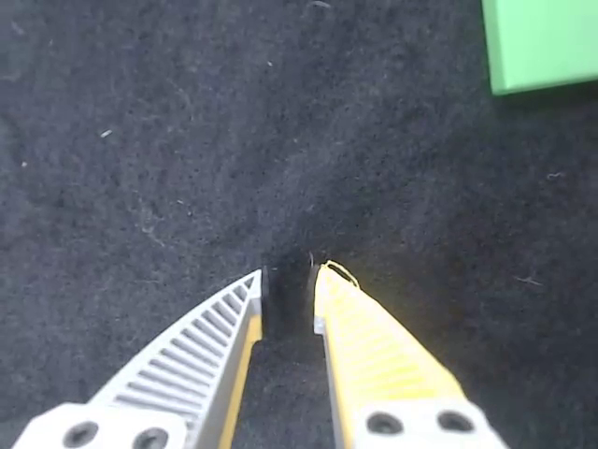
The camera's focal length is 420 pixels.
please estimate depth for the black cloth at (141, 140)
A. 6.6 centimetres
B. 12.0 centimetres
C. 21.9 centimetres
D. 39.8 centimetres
B. 12.0 centimetres

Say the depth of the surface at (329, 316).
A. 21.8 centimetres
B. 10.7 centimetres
B. 10.7 centimetres

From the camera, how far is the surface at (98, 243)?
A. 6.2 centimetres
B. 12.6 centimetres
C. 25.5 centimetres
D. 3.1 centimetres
B. 12.6 centimetres

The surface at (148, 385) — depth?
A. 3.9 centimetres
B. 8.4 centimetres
B. 8.4 centimetres

